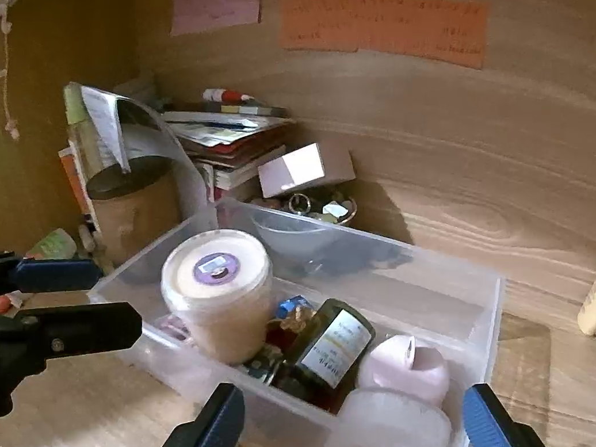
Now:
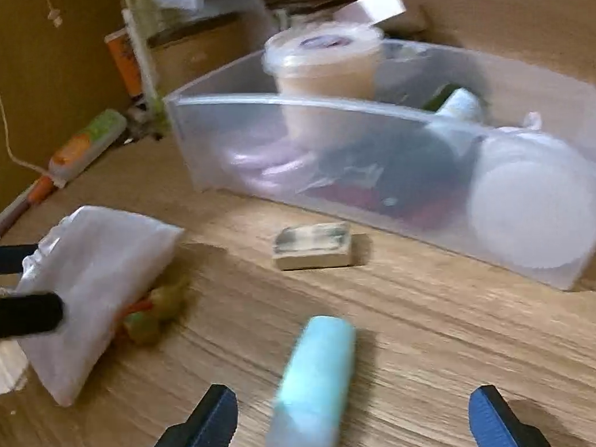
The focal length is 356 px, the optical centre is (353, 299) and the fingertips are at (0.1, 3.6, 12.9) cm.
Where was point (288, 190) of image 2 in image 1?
[190, 396]
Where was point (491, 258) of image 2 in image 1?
out of view
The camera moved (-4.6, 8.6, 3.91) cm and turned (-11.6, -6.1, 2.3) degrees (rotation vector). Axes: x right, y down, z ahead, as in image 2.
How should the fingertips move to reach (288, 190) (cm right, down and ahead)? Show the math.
In image 1: (190, 396)
Lens distortion: too large to triangulate
Depth by eye ≈ 20.1 cm
Right of the camera ≈ -3.8 cm
Down from the camera ≈ -6.5 cm
From the fingertips = (right, down, depth) − fingertips = (-3.8, -6.5, 20.1) − (0.1, 3.6, 12.9) = (-3.9, -10.1, 7.2) cm
Would closing now pinch that exact spot? no
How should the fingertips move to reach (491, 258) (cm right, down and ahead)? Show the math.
In image 1: out of view, so can't triangulate
Depth by eye ≈ 17.1 cm
Right of the camera ≈ 7.1 cm
Down from the camera ≈ -2.1 cm
From the fingertips = (right, down, depth) − fingertips = (7.1, -2.1, 17.1) − (0.1, 3.6, 12.9) = (7.0, -5.7, 4.2) cm
Would closing now pinch that exact spot? no
